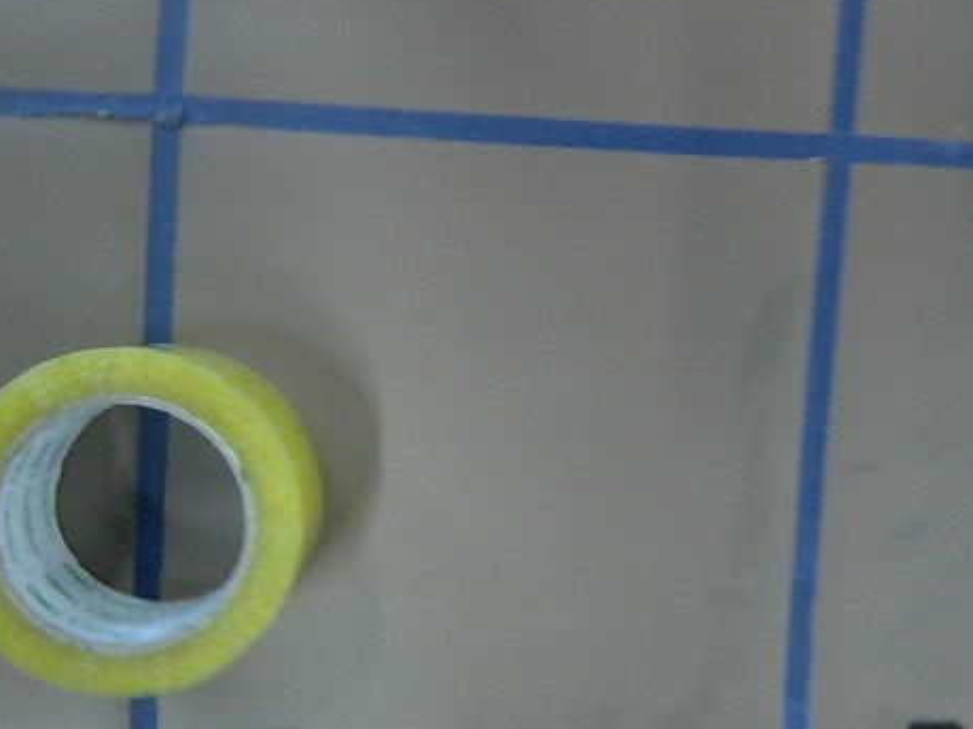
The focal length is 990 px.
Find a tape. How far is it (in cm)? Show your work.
Location: (77, 634)
Endpoints: (129, 348), (129, 694)
Size in the image = 694 − 348 = 346 px
Actual size ≈ 11.0 cm
Depth = focal length × actual size / size in the image = 990 × 11.0 / 346 = 31.5 cm
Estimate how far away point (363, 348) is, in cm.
35.7
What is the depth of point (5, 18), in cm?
33.9
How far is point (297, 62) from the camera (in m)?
0.35
